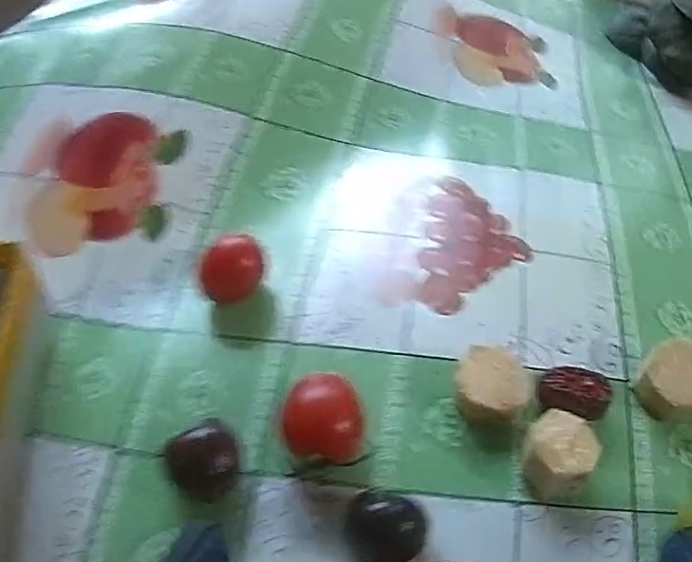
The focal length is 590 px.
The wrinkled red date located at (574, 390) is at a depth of 20 centimeters.
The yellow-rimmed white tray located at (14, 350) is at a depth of 20 centimeters.
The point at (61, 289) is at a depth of 26 centimeters.
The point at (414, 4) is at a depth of 40 centimeters.
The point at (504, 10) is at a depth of 43 centimeters.
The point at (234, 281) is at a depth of 24 centimeters.
